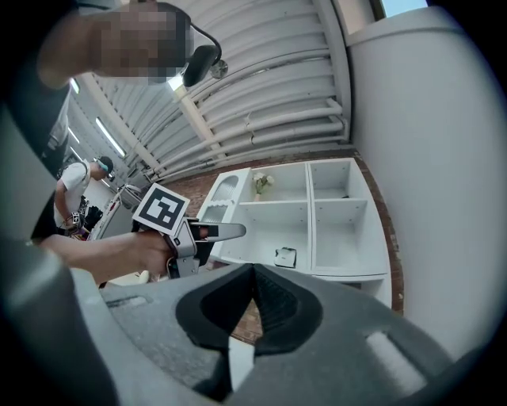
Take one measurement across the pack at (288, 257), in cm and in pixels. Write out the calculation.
Actual span ~ 8.2 cm
Opposite edges: (275, 256), (296, 258)
Span in pixels = sqrt((296 - 275)**2 + (258 - 256)**2) = 21 px
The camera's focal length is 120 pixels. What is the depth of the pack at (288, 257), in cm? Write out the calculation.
Distance from the camera = focal length * actual span / span in pixels = 120 * 8.2 / 21 = 46.9 cm
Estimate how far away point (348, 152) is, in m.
1.14
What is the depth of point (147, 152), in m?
2.50
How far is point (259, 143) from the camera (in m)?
1.41
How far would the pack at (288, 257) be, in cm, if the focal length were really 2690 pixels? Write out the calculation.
Distance from the camera = focal length * actual span / span in pixels = 2690 * 8.2 / 21 = 1050.4 cm
